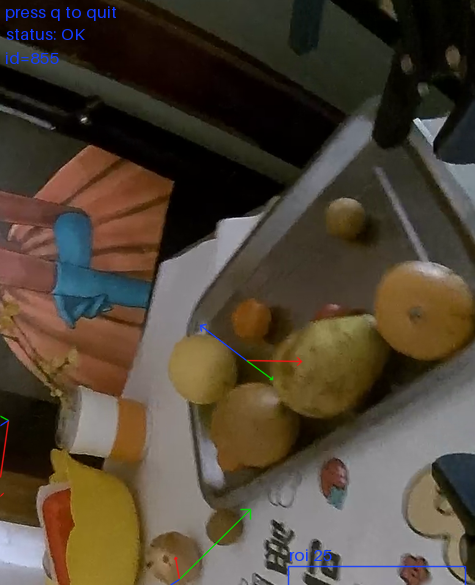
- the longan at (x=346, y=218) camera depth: 10.9 inches
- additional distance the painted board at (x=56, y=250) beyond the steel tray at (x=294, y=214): 22.1 inches
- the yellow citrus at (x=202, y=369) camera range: 13.9 inches
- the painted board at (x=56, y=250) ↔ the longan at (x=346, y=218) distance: 31.1 inches
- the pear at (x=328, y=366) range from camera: 8.8 inches
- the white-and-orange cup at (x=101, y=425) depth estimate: 19.7 inches
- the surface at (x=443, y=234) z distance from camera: 8.8 inches
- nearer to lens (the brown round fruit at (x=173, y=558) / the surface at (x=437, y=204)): the surface at (x=437, y=204)
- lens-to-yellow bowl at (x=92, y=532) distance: 16.5 inches
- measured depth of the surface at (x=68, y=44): 34.6 inches
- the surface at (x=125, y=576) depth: 17.2 inches
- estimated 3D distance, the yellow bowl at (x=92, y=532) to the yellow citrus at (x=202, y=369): 9.5 inches
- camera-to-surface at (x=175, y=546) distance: 13.7 inches
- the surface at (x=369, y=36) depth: 28.2 inches
